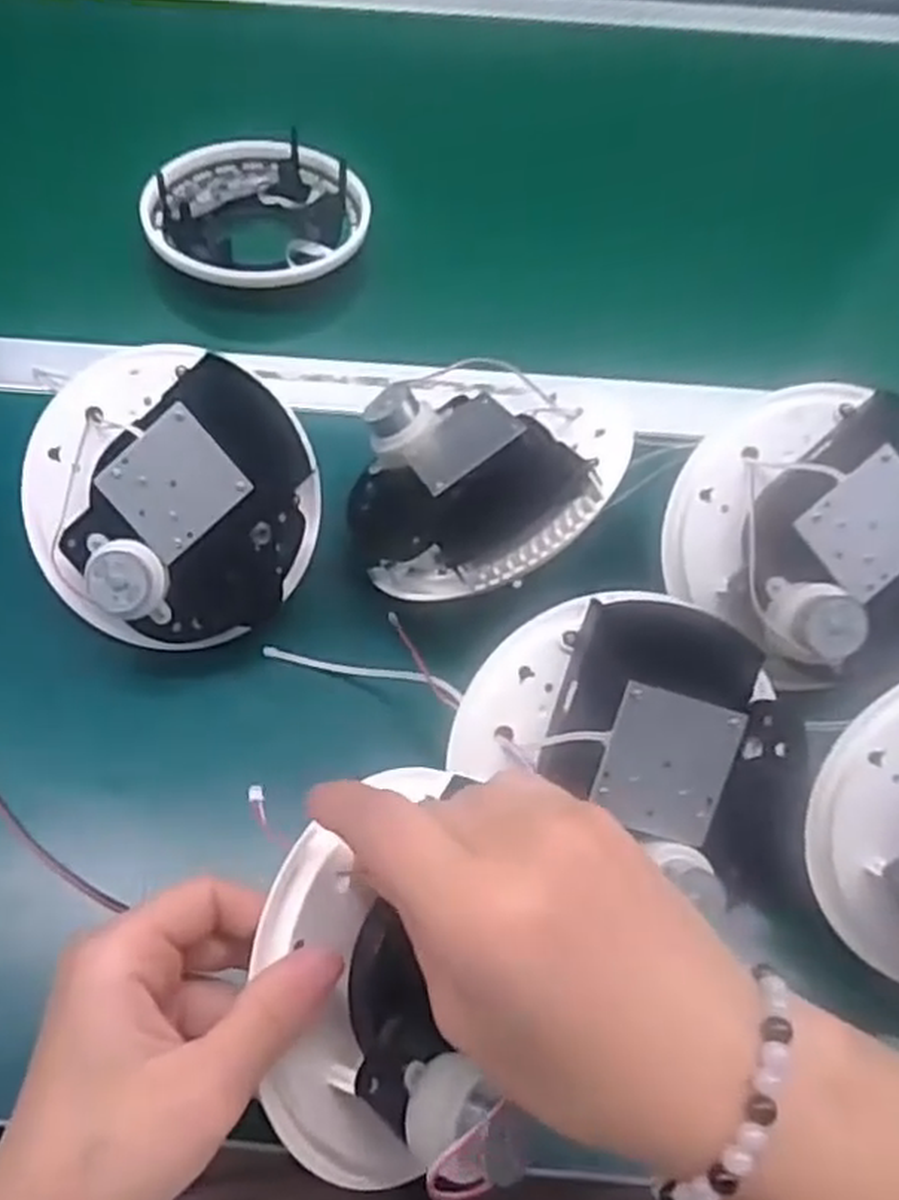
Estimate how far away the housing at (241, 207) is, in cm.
54.5
